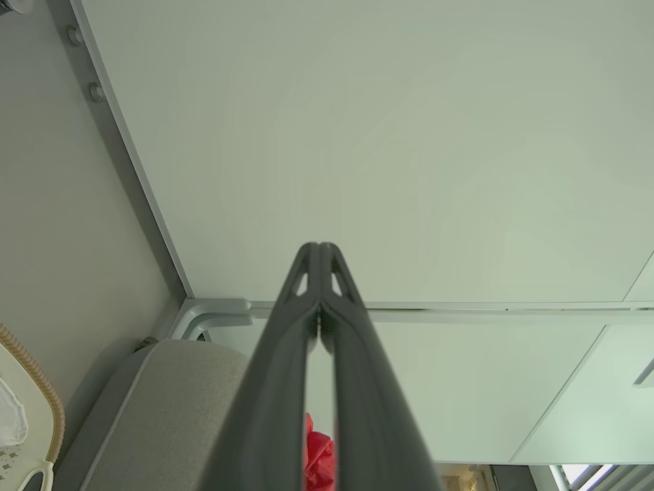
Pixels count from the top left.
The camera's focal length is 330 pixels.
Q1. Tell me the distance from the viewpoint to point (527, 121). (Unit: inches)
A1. 24.8

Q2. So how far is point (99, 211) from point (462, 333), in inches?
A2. 38.0

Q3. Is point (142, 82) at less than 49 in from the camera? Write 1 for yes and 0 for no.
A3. 1

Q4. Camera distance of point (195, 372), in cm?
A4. 67.2

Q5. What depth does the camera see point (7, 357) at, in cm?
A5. 34.6

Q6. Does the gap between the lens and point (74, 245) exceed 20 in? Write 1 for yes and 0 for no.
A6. 1

